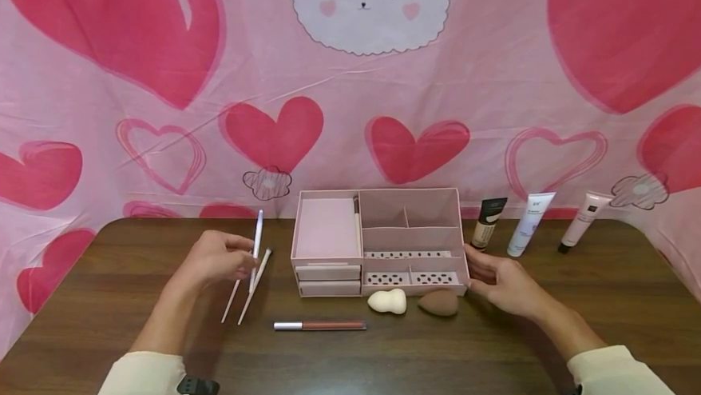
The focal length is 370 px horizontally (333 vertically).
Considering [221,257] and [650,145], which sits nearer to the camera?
[221,257]

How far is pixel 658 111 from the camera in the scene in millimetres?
540

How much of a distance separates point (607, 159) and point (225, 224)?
2.266 ft

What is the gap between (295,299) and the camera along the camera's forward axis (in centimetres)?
56.5

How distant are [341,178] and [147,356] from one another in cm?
40.5

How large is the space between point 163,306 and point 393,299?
0.302 meters

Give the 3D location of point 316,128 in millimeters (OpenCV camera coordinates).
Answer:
(-52, -115, 569)

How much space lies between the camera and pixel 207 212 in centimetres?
71.0

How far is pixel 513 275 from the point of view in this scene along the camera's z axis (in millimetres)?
483

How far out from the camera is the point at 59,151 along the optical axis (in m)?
0.542

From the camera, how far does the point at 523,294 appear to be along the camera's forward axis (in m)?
0.462

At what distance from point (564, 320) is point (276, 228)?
1.553 ft

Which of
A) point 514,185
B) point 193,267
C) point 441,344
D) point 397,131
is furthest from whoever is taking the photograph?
point 514,185

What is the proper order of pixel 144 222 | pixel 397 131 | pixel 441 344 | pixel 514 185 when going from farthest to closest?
pixel 144 222, pixel 514 185, pixel 397 131, pixel 441 344

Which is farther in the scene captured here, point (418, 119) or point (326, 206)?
point (326, 206)

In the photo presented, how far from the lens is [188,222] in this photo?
0.729 metres

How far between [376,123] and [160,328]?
0.403 meters

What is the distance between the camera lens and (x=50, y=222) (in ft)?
1.939

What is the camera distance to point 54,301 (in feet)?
1.853

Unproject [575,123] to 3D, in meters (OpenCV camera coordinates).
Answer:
(0.320, -0.116, 0.550)

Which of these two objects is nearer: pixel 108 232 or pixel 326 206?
pixel 326 206

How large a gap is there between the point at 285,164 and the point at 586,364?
1.626 ft

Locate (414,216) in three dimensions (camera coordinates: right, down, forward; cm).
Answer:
(10.8, 3.6, 63.5)
